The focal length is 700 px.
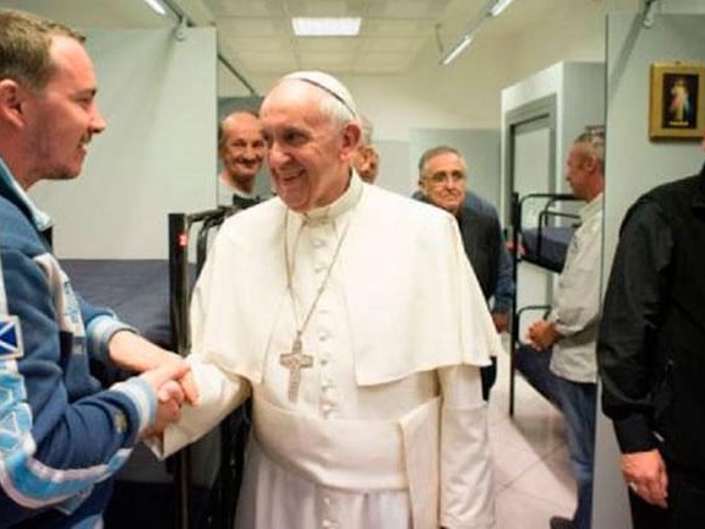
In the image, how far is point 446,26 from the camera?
7.33m

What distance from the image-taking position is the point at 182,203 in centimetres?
331

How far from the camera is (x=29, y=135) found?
1.00 meters

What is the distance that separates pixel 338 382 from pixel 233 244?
1.34ft

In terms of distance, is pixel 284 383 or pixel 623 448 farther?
pixel 623 448

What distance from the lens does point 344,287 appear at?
1.52 metres

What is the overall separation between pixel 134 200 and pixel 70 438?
2617 millimetres

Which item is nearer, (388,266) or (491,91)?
(388,266)

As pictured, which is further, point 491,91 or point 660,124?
point 491,91

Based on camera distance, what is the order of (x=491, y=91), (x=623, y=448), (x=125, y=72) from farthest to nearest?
(x=491, y=91) > (x=125, y=72) > (x=623, y=448)

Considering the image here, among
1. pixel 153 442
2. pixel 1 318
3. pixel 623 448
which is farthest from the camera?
pixel 623 448

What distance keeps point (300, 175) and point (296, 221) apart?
178 millimetres

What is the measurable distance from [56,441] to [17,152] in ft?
1.37

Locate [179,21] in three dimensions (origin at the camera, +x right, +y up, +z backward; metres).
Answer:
(-0.79, 1.11, -3.18)

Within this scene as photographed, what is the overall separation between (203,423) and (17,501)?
61 cm

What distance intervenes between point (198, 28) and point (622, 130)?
1904 mm

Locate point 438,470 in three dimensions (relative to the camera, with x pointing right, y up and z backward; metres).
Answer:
(0.19, -0.45, -1.55)

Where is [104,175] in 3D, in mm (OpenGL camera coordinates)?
(-1192, 427, -3336)

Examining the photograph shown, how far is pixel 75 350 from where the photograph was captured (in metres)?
1.02

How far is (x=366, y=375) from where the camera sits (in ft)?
4.75

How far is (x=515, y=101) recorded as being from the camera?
665 centimetres

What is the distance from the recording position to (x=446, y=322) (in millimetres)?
1516

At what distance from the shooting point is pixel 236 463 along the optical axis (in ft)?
6.35
